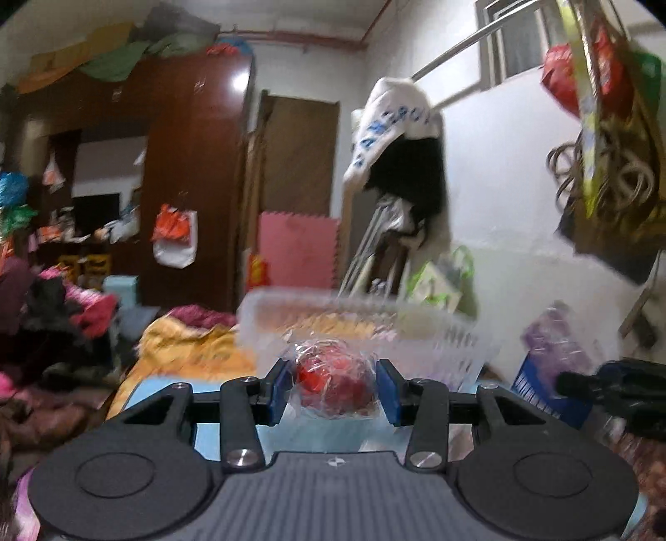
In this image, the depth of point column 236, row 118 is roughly 203.2 cm.
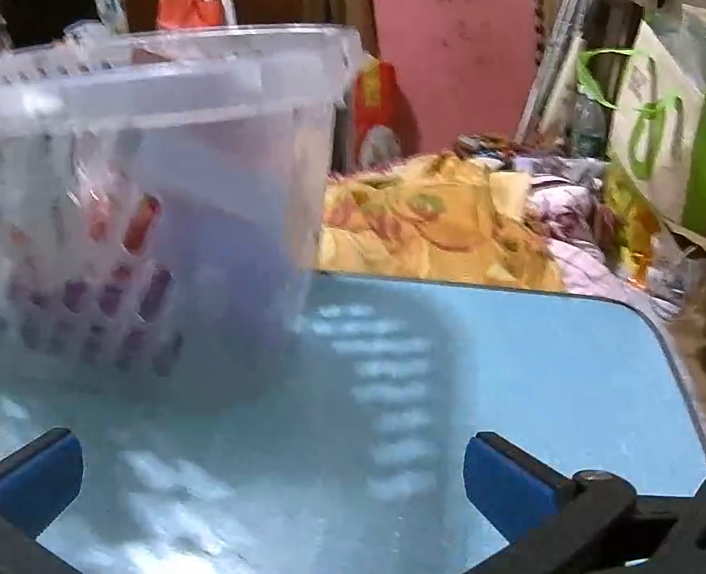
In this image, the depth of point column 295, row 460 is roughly 19.9 cm.
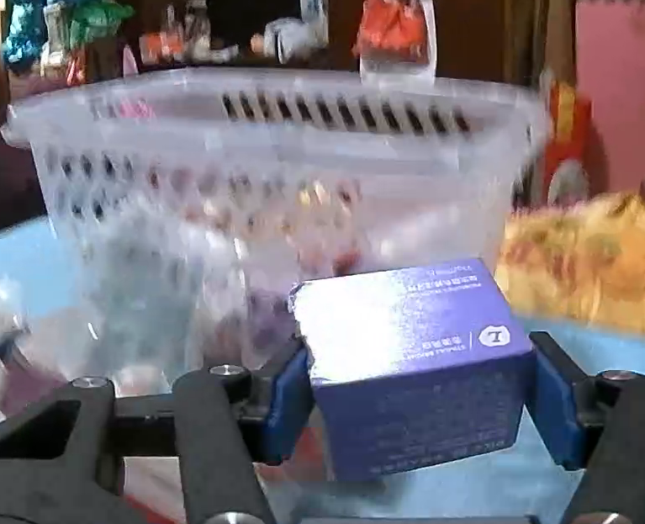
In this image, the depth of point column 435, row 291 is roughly 14.1 cm.
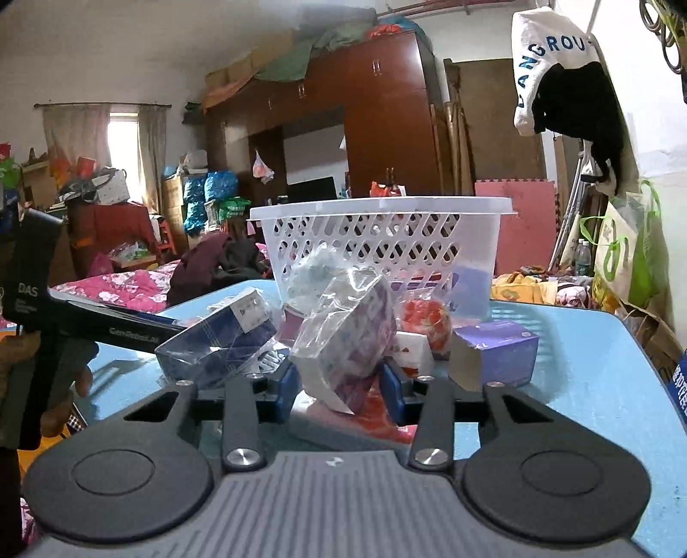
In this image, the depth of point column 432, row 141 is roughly 219.1 cm.
